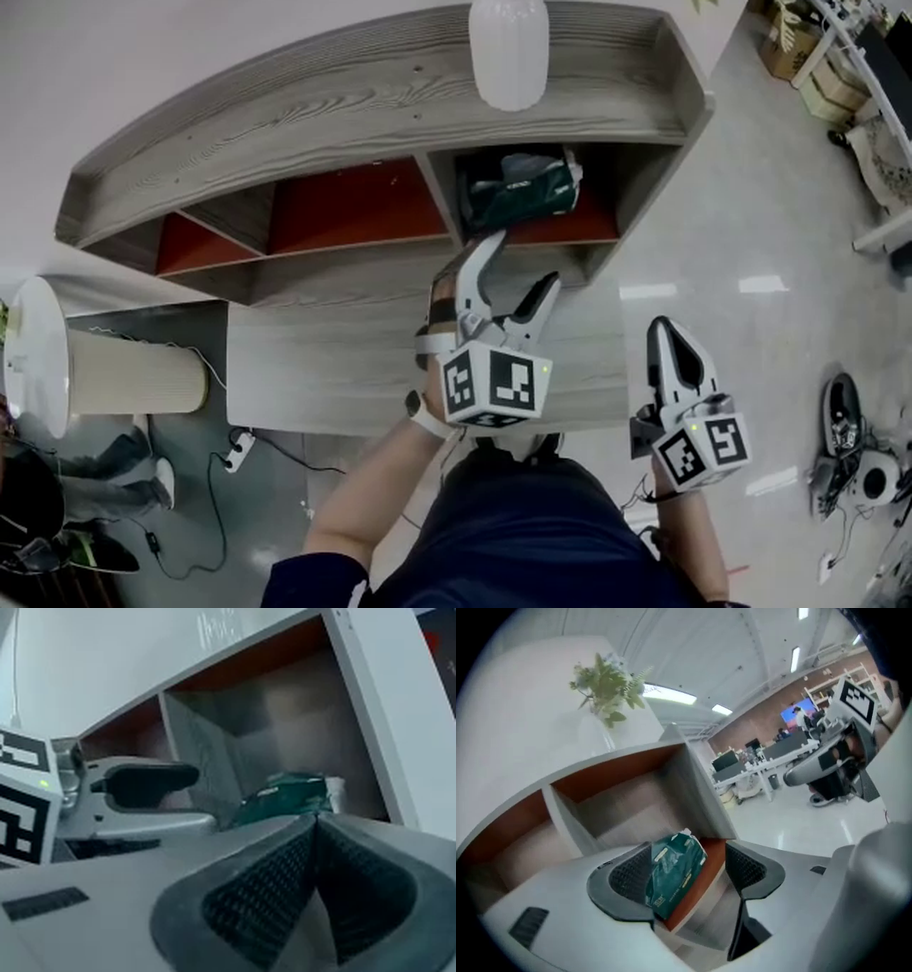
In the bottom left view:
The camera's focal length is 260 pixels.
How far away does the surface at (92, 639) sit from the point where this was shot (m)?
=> 0.729 m
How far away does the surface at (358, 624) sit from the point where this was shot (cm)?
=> 28.1 cm
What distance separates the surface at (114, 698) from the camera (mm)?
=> 691 mm
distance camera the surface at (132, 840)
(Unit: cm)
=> 21.6 cm
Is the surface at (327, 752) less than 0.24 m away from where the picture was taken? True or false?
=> False
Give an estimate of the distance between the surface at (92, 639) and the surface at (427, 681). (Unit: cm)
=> 89.5 cm
